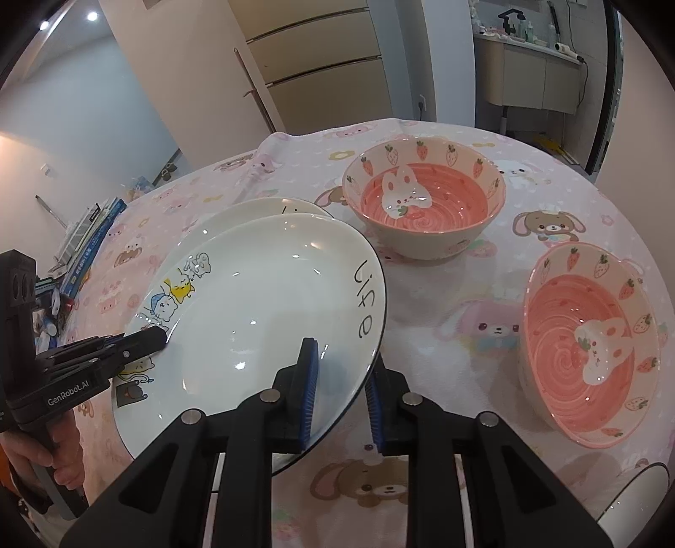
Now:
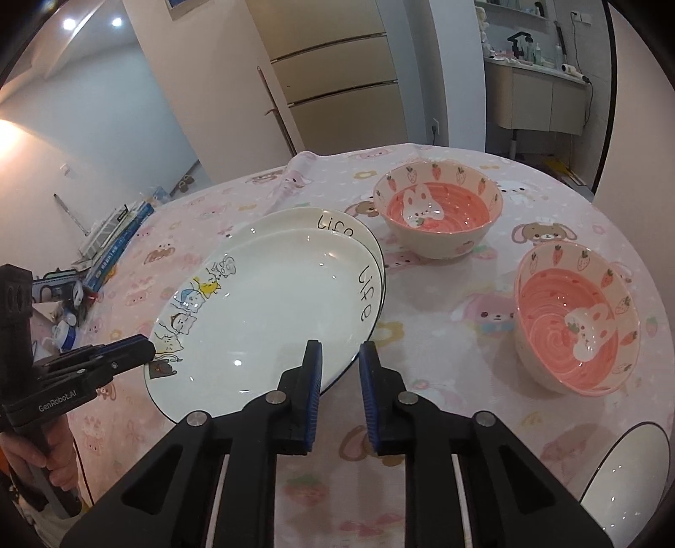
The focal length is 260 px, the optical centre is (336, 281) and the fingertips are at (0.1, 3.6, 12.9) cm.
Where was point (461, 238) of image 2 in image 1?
[456, 237]
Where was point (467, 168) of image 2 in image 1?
[459, 146]
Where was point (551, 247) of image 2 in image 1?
[566, 250]
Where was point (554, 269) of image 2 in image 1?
[568, 276]
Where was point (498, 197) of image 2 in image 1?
[500, 183]
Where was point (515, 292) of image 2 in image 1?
[524, 306]
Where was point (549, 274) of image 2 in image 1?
[562, 281]
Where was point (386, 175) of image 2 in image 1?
[360, 157]
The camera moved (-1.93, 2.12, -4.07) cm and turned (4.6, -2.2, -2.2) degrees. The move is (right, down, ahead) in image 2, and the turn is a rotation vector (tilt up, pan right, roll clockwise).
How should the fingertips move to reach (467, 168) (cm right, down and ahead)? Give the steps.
Match in image 1: (459, 146)
Lens distortion: too large to triangulate
Estimated depth ≈ 22.9 cm
Right of the camera ≈ 13.8 cm
Down from the camera ≈ -11.9 cm
From the fingertips = (right, down, depth) - fingertips = (13.8, -11.9, 22.9) - (0.1, 3.6, 12.9) = (13.7, -15.5, 10.0) cm
Is that point where the fingertips would close? no
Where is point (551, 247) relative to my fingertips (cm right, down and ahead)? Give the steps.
Match in image 1: (566, 250)
Lens distortion: noticeable, but triangulation still works here
Without the rotation = (566, 250) rotated by (-4.6, 2.2, 2.2) degrees = (584, 280)
Shift in x = 584 - 551 = 33 px
Pixels from centre = 584 - 336 = 248 px
Depth = (focal length · move right - pixels from centre · move ahead) / shift = (260 · (-1.93) - 248 · (-4.07)) / 33 = (-501.8 - (-1009.36)) / 33 = 507.56 / 33 = 15.4 cm
Right of the camera ≈ 17.3 cm
Down from the camera ≈ -2.8 cm
From the fingertips = (right, down, depth) - fingertips = (17.3, -2.8, 15.4) - (0.1, 3.6, 12.9) = (17.2, -6.4, 2.5) cm
Is that point where the fingertips would close? no
